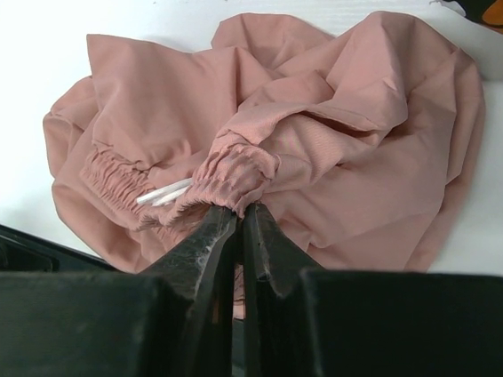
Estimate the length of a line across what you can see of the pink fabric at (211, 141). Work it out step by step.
True span: about 43.1 cm
Opposite edges: (47, 142), (479, 141)
Span in the image = sqrt((479 - 47)^2 + (142 - 141)^2) = 432 px
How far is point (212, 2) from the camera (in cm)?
40.7
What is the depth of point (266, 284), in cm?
7.3
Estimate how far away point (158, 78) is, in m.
0.347
